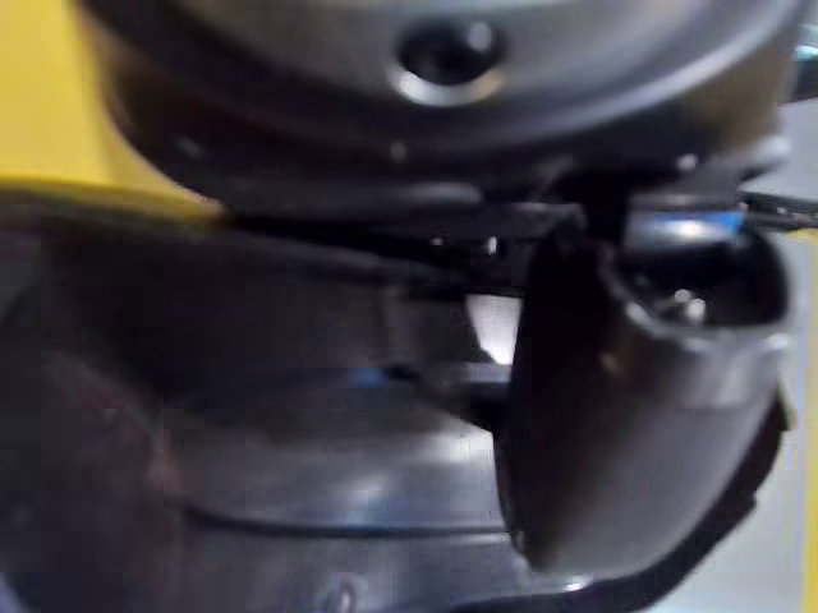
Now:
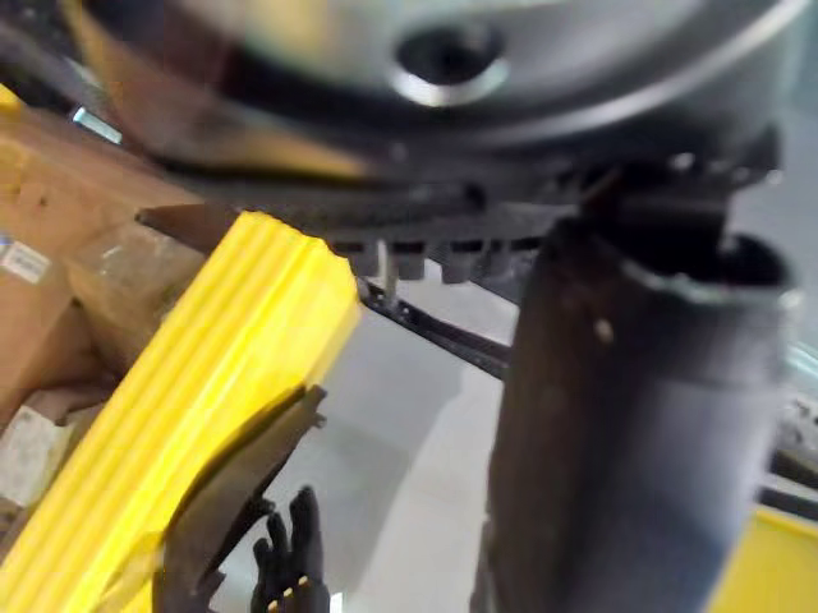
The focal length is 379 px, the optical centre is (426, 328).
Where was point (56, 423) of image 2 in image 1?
out of view
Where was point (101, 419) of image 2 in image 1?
out of view
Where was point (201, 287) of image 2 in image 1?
out of view
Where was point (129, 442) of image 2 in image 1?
out of view
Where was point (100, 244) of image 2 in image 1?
out of view
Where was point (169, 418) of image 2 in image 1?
out of view
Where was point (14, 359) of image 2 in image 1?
out of view
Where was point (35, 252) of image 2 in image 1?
out of view
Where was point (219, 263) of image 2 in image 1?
out of view
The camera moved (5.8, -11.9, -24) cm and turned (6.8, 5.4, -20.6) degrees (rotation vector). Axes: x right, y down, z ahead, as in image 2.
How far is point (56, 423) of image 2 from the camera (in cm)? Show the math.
In image 1: out of view, so can't triangulate
Depth by eye ≈ 35.8 cm
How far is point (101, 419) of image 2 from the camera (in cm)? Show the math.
In image 1: out of view, so can't triangulate
Depth by eye ≈ 22.1 cm
